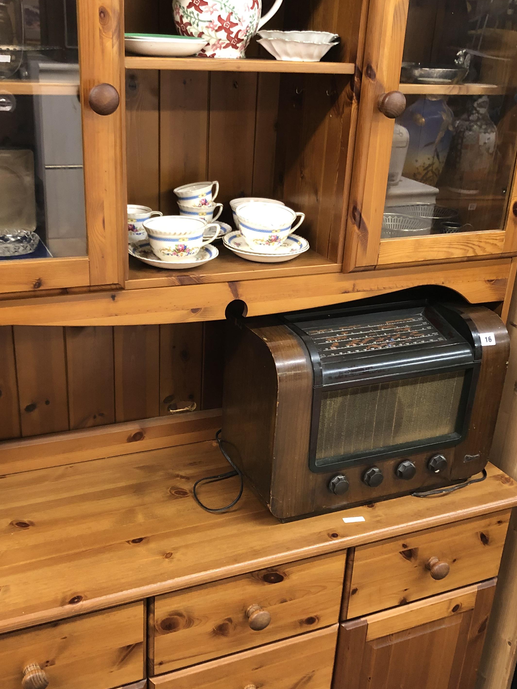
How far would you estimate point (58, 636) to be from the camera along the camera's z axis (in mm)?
1126

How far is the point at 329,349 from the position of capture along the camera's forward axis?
4.30 feet

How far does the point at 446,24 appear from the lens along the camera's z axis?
1278mm

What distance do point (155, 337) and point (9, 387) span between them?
0.30 metres

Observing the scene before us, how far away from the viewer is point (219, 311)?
4.13 ft

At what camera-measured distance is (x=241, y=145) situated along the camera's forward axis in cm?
148

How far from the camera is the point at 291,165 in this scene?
1.47m

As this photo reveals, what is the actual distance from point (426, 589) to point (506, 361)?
47 centimetres

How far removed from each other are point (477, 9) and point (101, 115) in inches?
26.5

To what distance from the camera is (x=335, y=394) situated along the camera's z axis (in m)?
1.31

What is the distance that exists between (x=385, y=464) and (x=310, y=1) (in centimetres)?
82

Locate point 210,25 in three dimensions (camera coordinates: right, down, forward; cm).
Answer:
(-7, -49, 120)

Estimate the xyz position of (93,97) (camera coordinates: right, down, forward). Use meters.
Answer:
(-0.22, -0.33, 1.03)

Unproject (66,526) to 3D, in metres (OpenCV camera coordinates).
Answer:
(-0.33, 0.31, 1.28)

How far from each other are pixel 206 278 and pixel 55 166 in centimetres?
29

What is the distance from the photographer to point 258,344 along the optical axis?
1.30 m

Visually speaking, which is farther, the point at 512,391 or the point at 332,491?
the point at 512,391

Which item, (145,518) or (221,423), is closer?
(145,518)

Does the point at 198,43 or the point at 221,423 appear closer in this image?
the point at 198,43

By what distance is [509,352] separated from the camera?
1538 mm

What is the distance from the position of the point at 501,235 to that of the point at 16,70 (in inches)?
35.4
